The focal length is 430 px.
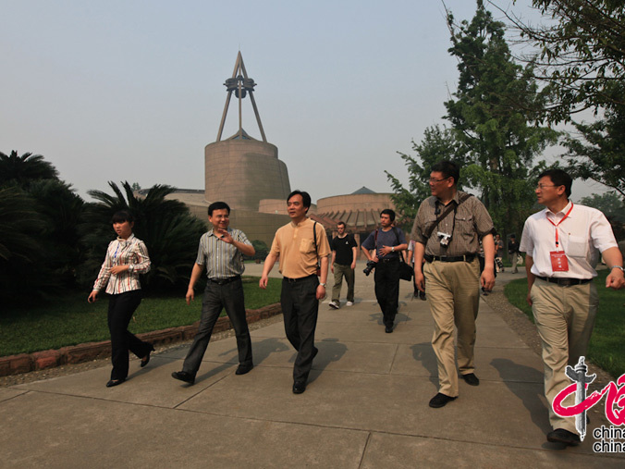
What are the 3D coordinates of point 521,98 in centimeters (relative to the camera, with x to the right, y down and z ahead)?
(334, -217, 664)

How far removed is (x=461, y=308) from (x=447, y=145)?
26447mm

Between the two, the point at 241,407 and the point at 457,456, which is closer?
the point at 457,456

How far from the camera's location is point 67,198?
409 inches

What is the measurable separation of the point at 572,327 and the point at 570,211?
822mm

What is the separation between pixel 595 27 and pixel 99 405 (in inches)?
267

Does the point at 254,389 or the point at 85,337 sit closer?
the point at 254,389

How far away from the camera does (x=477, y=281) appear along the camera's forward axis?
3615 millimetres

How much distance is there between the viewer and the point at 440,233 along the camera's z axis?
366 centimetres

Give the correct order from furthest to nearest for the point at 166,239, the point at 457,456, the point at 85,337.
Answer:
1. the point at 166,239
2. the point at 85,337
3. the point at 457,456

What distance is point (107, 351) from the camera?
546 centimetres

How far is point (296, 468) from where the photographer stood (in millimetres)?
2508

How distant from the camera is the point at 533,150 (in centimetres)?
2414

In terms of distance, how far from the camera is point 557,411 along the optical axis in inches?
105

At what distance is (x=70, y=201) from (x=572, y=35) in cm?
1049

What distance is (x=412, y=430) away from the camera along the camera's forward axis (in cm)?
292

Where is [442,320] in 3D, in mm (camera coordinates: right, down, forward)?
(1087, 718, 3510)

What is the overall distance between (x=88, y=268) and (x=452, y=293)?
787 centimetres

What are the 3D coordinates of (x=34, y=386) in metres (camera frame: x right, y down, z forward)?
(-2.70, 1.48, 4.29)

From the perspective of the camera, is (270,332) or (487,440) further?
(270,332)

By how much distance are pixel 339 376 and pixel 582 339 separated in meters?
2.23

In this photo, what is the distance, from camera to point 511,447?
8.66 feet

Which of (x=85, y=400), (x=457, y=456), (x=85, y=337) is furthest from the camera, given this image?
(x=85, y=337)
